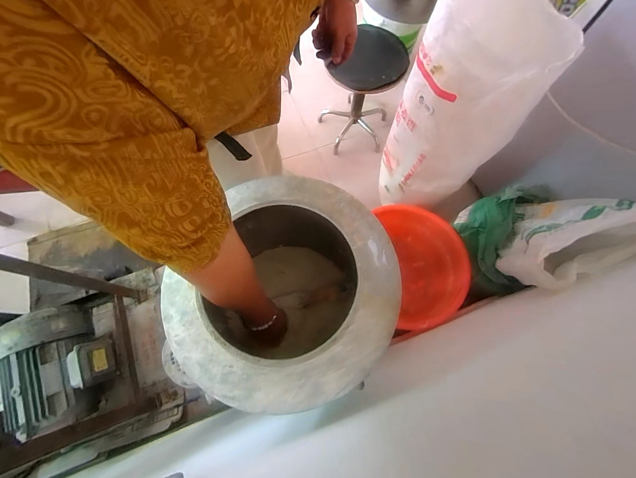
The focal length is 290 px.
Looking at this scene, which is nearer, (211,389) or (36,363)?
(211,389)

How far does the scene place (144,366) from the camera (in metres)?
1.037

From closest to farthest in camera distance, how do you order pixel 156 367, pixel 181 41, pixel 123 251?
pixel 181 41 → pixel 156 367 → pixel 123 251

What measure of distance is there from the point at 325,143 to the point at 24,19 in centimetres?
137.0

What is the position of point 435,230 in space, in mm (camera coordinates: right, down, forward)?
(424, -32, 1031)

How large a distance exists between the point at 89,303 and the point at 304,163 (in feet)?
3.366

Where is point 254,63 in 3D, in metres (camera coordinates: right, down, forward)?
(-0.054, -0.149, 0.243)

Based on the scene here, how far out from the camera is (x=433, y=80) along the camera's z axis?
705mm

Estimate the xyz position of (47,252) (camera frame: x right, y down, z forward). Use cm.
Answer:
(-111.6, 5.4, 117.6)

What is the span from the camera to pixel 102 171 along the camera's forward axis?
181 mm

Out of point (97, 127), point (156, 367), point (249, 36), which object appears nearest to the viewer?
point (97, 127)

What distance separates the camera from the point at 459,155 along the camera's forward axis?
826mm

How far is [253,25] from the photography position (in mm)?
221

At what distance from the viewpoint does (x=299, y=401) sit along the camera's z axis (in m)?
0.383

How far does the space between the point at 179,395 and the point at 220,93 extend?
3.627ft

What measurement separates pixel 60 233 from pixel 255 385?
1359 mm

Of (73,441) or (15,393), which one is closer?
(73,441)

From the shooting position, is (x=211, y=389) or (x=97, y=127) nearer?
(x=97, y=127)

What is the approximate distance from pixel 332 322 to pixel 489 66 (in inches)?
26.79

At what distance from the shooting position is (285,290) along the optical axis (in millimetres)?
757

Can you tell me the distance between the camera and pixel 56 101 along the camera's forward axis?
13.9cm

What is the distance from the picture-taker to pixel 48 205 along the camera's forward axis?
1.248 metres

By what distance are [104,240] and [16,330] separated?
0.473 m
